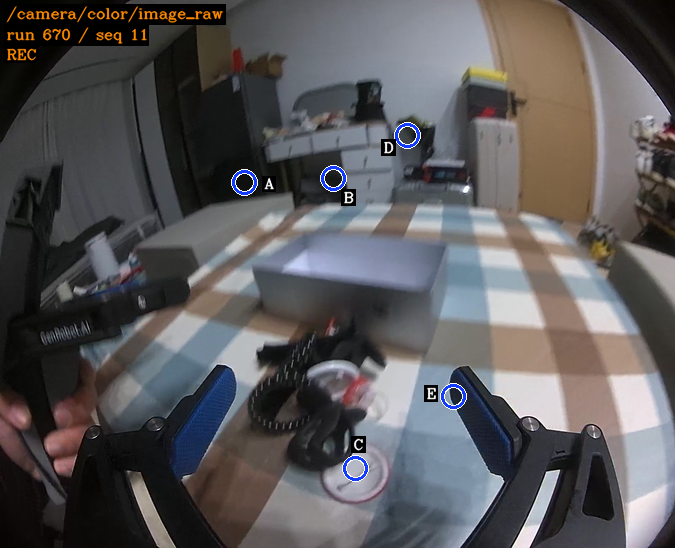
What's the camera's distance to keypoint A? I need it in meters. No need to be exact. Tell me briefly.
1.91 m from the camera.

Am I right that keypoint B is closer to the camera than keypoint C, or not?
No

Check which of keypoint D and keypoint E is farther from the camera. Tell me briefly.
Farther: keypoint D

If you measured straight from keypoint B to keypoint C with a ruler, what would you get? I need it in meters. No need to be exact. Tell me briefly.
They're about 2.13 m apart.

